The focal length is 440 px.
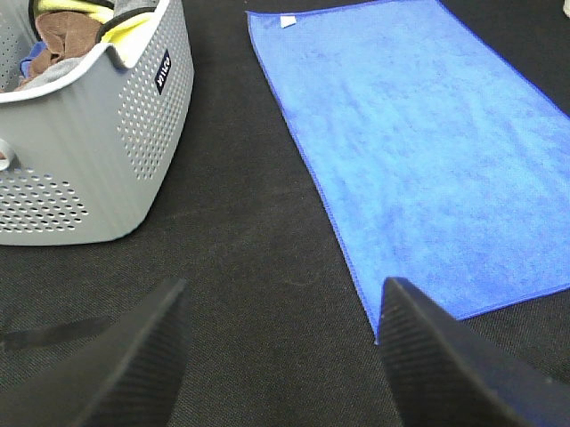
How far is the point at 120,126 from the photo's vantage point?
1.268ft

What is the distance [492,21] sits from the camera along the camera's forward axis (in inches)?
27.83

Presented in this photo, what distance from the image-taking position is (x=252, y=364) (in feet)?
1.183

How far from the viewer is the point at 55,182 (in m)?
0.370

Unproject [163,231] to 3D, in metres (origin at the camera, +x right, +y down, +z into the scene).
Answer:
(-0.124, 0.039, 0.454)

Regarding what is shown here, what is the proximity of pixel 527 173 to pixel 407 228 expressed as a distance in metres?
0.160

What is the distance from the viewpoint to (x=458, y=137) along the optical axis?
53.2 cm

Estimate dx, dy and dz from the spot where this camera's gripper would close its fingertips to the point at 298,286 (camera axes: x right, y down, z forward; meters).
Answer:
(0.014, 0.054, 0.286)

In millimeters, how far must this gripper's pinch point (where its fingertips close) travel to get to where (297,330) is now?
272

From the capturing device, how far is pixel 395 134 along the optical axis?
0.539 metres

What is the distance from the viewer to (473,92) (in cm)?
59.0

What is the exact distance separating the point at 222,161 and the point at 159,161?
73mm

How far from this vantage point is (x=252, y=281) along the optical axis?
412 mm

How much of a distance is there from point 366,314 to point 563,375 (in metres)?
0.156

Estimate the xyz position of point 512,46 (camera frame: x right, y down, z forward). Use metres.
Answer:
(0.340, -0.219, 0.658)

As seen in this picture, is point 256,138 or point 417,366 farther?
point 256,138

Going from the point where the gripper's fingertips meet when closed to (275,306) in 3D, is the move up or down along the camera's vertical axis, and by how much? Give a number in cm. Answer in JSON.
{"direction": "down", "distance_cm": 6.9}

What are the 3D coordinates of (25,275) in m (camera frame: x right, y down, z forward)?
(-0.248, 0.078, 0.426)

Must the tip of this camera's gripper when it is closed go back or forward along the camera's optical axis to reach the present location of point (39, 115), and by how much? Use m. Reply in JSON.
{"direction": "forward", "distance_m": 0.196}

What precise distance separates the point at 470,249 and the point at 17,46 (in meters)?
0.628

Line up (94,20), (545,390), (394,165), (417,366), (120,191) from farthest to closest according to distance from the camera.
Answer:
(94,20) > (394,165) > (120,191) > (417,366) > (545,390)

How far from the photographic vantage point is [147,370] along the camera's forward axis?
88 millimetres

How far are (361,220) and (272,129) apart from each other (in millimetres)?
176

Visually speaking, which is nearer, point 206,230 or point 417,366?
point 417,366

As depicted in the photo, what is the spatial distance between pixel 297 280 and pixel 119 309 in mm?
163

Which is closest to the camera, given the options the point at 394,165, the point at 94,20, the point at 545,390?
the point at 545,390

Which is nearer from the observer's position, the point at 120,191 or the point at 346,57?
the point at 120,191
